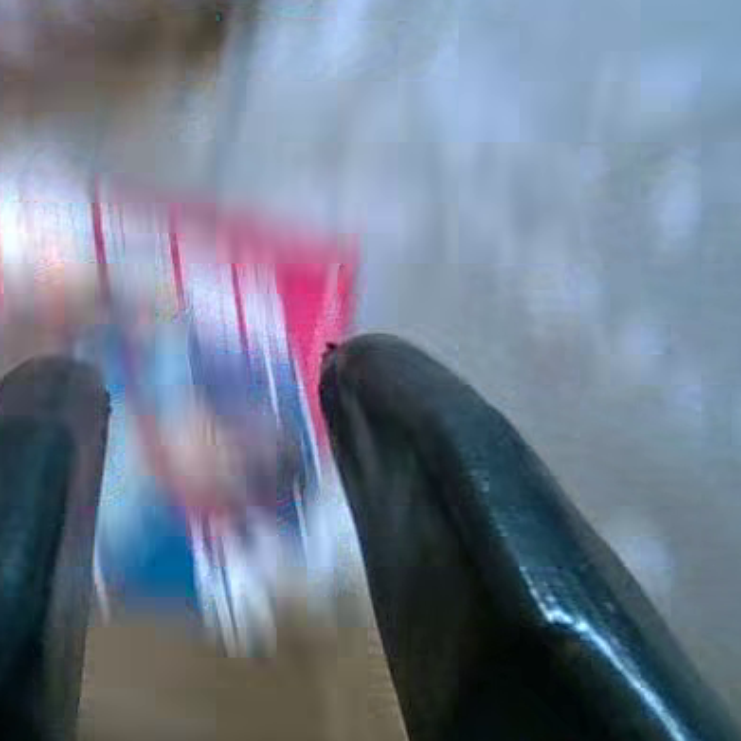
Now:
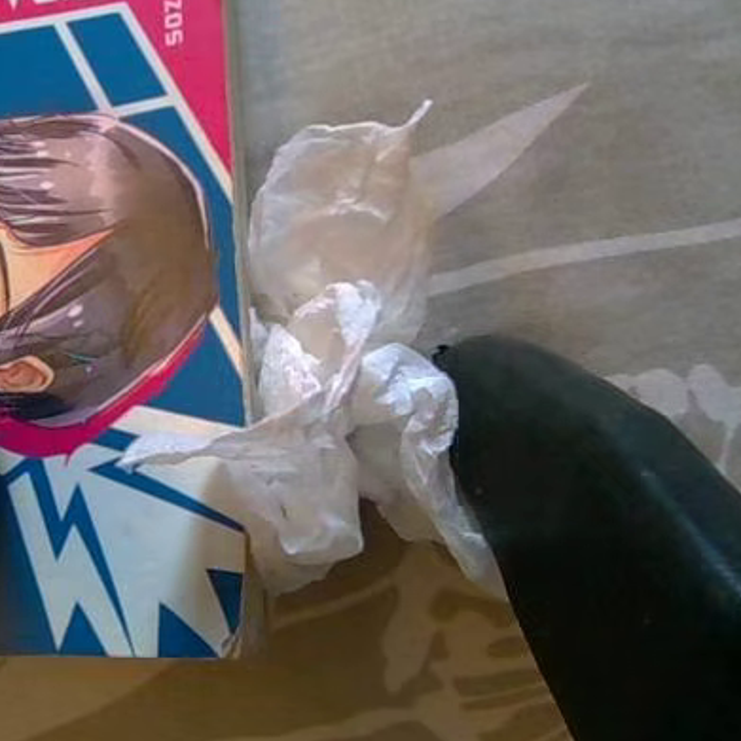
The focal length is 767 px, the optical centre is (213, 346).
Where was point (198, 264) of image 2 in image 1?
[289, 475]
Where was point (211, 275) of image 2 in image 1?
[292, 481]
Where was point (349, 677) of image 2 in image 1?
[291, 663]
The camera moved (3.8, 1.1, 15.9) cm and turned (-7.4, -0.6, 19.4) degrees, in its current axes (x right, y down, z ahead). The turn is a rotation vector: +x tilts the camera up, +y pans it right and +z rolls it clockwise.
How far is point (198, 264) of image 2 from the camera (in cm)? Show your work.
Same point in image 1: (289, 475)
Lens distortion: small
With the camera's turn undone = (289, 475) rotated by (7.4, 0.6, -19.4) degrees = (318, 343)
Disparity in x = 318 − 198 = 120 px
Pixels from centre = 318 − 213 = 105 px
Depth = (focal length × move right − pixels from centre × move ahead) ÷ disparity = (767 × 3.8 − 105 × 15.9) ÷ 120 = (2914.6 − 1669.5) ÷ 120 = 1245.1 ÷ 120 = 10.4 cm
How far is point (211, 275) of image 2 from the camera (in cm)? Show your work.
Same point in image 1: (292, 481)
Lens distortion: small
With the camera's turn undone = (292, 481) rotated by (7.4, 0.6, -19.4) degrees = (322, 348)
Disparity in x = 322 − 211 = 111 px
Pixels from centre = 322 − 213 = 109 px
Depth = (focal length × move right − pixels from centre × move ahead) ÷ disparity = (767 × 3.8 − 109 × 15.9) ÷ 111 = (2914.6 − 1733.1) ÷ 111 = 1181.5 ÷ 111 = 10.6 cm
